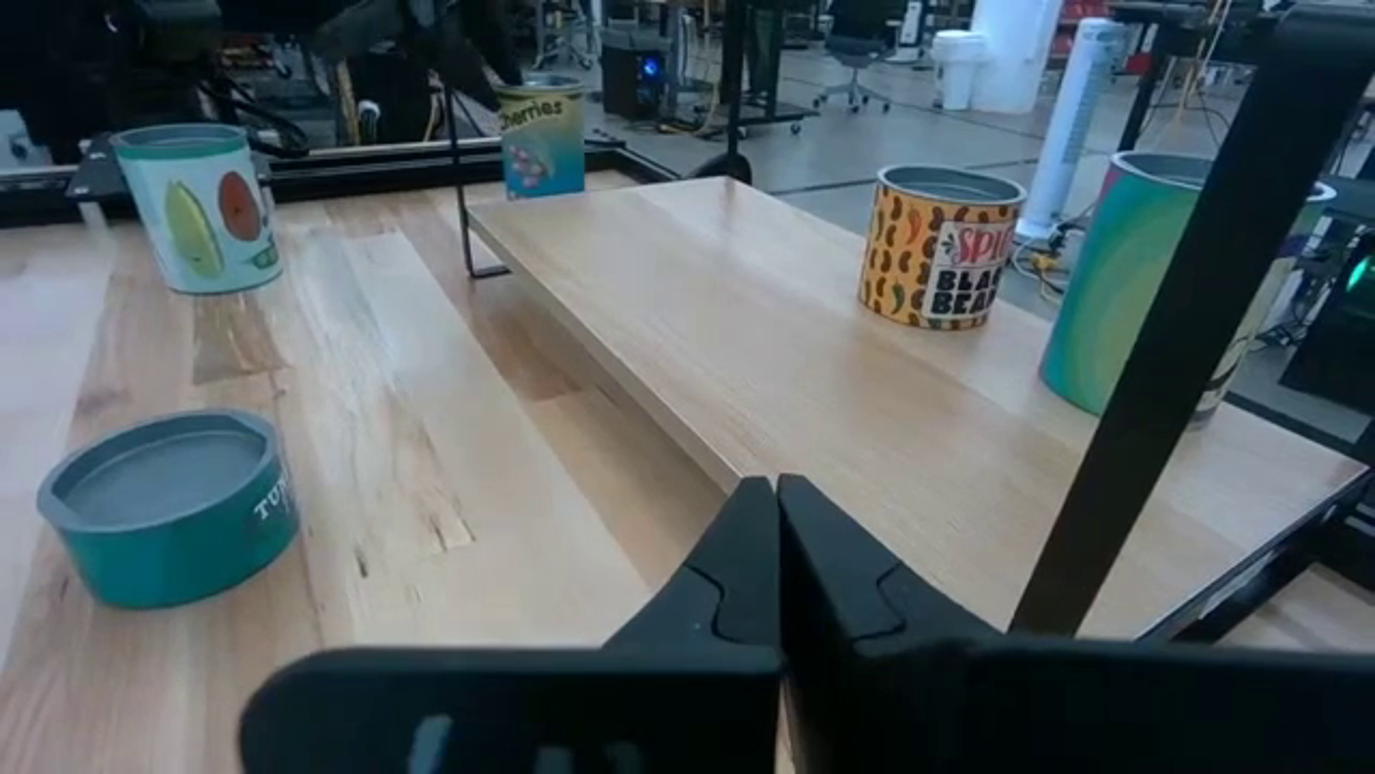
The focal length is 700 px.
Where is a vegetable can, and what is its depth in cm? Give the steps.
Location: (198, 205)
Edge pixels: (171, 125), (238, 291)
Span in the image = sqrt((238 - 171)^2 + (291 - 125)^2) = 179 px
Real span: about 10.7 cm
Depth = focal length * real span / span in the image = 700 * 10.7 / 179 = 41.8 cm
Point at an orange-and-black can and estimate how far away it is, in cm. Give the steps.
Location: (942, 246)
Edge pixels: (868, 236), (1004, 259)
Span in the image = sqrt((1004 - 868)^2 + (259 - 236)^2) = 138 px
Real span: about 6.0 cm
Depth = focal length * real span / span in the image = 700 * 6.0 / 138 = 30.4 cm
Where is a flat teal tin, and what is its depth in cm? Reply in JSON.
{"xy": [166, 506], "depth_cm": 22.6}
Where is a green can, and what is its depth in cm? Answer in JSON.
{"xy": [1129, 271], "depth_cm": 24.0}
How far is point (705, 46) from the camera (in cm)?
461.5
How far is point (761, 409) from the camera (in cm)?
26.3
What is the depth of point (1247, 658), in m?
0.037
